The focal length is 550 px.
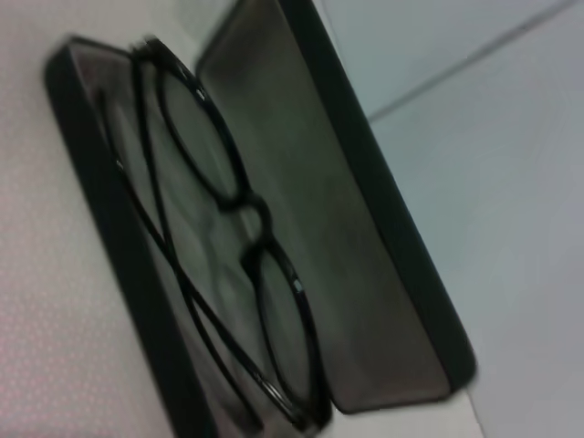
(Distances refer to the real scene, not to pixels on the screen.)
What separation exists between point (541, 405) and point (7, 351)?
1.012ft

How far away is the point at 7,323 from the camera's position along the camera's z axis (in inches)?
5.43

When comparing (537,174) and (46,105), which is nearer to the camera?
(46,105)

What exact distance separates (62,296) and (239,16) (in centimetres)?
10.6

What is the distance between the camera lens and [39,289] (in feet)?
0.488

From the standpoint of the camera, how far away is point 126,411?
158 millimetres

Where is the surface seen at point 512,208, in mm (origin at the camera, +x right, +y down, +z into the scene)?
(137, -8, 355)

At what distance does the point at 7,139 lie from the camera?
0.514 feet

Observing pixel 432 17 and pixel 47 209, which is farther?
pixel 432 17

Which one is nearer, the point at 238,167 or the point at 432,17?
the point at 238,167

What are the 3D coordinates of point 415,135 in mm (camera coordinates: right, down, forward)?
(86, -62, 406)

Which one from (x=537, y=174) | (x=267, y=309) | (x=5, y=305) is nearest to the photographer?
(x=5, y=305)

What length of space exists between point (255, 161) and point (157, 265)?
54mm

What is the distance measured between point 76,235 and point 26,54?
59 millimetres

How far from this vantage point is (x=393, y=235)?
154mm

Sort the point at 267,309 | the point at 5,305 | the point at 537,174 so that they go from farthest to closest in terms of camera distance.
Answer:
1. the point at 537,174
2. the point at 267,309
3. the point at 5,305

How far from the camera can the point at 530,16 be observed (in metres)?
0.370

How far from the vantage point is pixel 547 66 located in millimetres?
359

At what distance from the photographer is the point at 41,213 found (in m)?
0.159

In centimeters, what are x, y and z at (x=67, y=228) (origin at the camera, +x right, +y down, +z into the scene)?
(-6.9, 0.2, 16.5)

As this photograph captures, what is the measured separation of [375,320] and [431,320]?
0.068ft

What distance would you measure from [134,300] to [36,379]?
3.9 cm

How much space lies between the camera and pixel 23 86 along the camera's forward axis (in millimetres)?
169
